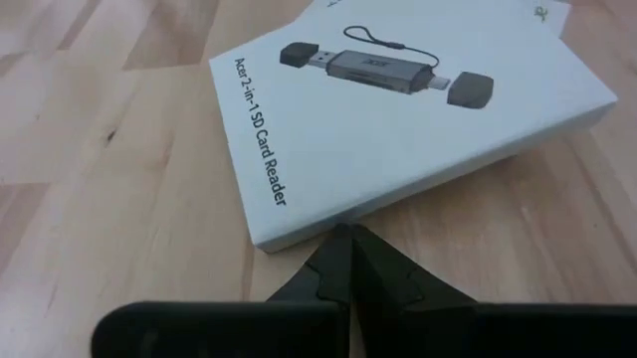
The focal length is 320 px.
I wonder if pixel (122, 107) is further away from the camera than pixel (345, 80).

Yes

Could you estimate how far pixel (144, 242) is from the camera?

4.8 in

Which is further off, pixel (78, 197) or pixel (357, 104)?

Pixel (78, 197)

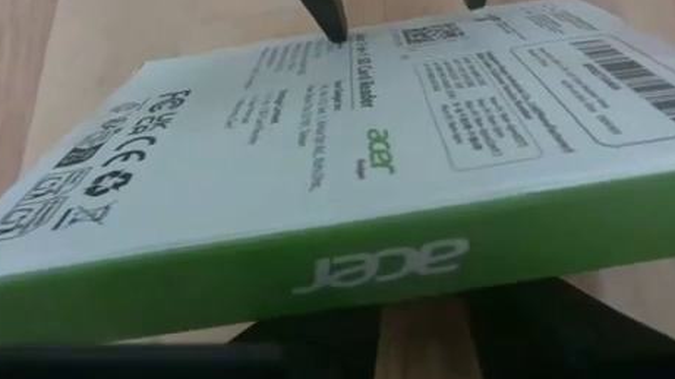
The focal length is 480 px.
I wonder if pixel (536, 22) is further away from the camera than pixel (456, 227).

Yes

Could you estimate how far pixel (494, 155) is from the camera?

2.4 in

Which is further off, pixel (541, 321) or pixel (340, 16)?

Pixel (340, 16)

